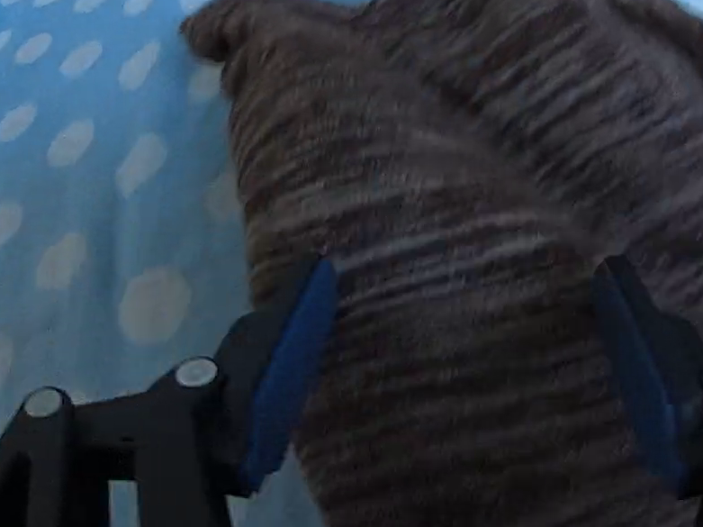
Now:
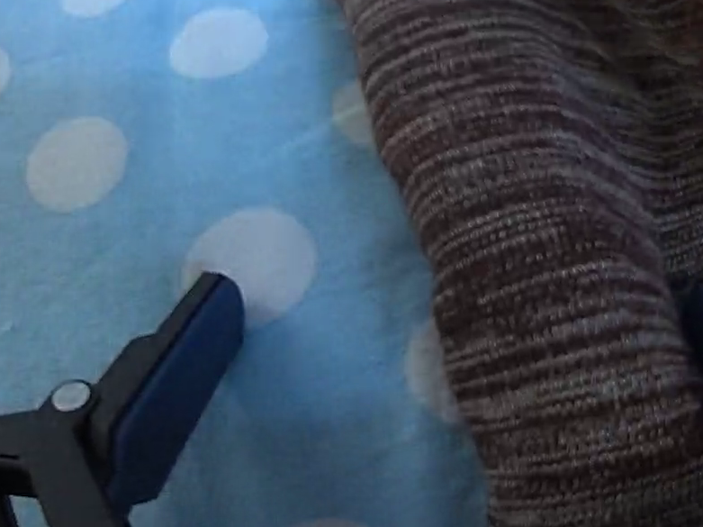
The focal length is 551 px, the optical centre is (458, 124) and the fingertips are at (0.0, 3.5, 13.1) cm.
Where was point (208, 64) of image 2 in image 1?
[148, 327]
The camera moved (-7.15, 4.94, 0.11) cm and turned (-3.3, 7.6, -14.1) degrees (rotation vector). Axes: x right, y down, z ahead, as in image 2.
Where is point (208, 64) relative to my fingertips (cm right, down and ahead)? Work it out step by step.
Same point in image 1: (148, 327)
Lens distortion: too large to triangulate
Depth ≈ 14.8 cm
Right of the camera ≈ -7.3 cm
Down from the camera ≈ -1.8 cm
From the fingertips = (right, down, depth) - fingertips = (-7.3, -1.8, 14.8) - (0.0, 3.5, 13.1) = (-7.3, -5.3, 1.7) cm
Between the fingers? no
